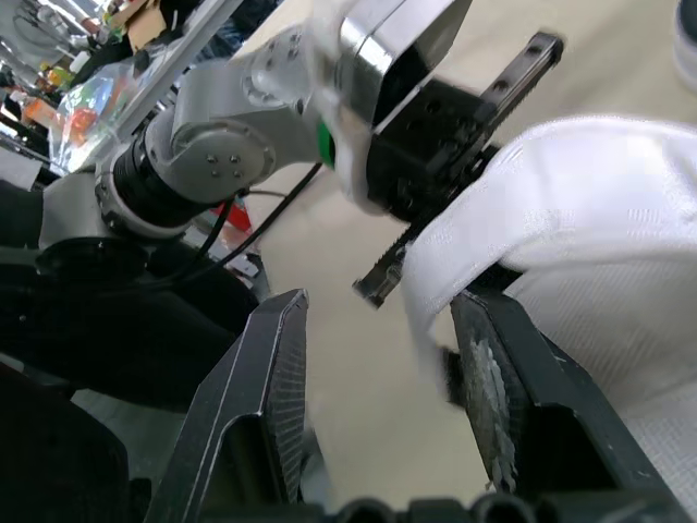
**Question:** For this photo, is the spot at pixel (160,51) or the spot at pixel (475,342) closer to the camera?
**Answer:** the spot at pixel (475,342)

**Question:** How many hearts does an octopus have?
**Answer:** Three

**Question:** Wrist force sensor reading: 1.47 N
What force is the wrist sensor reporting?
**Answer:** 1.47 N

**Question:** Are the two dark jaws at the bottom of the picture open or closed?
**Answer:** Open, with a gap between them

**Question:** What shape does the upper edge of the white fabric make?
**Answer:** It curves over in a rounded arch.

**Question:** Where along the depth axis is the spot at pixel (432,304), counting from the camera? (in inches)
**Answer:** 3.7 in

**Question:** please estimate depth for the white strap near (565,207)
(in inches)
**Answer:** 3.3 in

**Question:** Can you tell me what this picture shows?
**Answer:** A view from a gripper with dark jaws beside some white fabric, with a grey robot arm reaching over a pale beige surface and clutter in the background.

